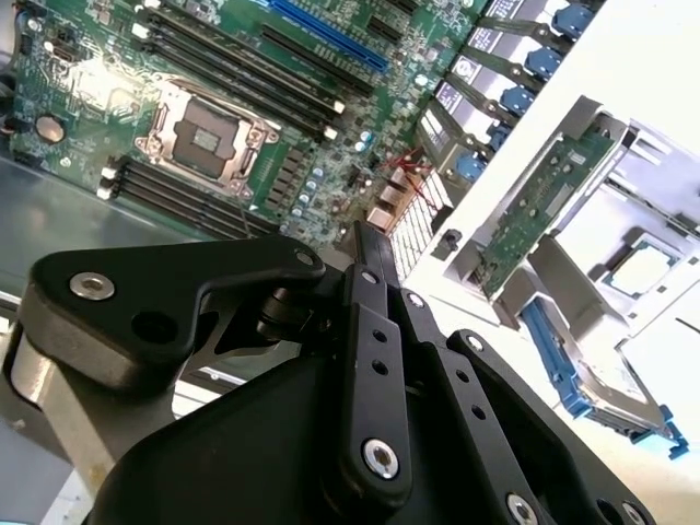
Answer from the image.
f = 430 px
The vector from the gpu at (548, 203) to the spot at pixel (114, 86) has a length of 34.5 centimeters.
The gpu at (548, 203) sits 33.1 centimeters from the camera.
In this image, the depth of the spot at pixel (240, 206) is roughly 37.8 centimeters.
The spot at pixel (685, 275) is more remote from the camera than the spot at pixel (232, 444) by 38.2 centimeters.
